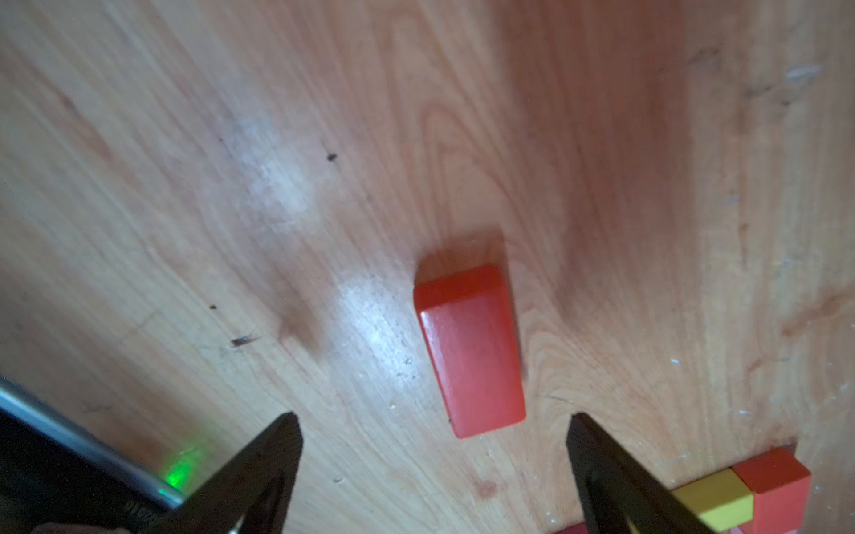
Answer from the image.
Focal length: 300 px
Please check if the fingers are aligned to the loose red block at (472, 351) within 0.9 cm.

Nope

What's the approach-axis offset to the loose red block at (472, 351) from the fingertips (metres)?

The loose red block at (472, 351) is 0.013 m ahead.

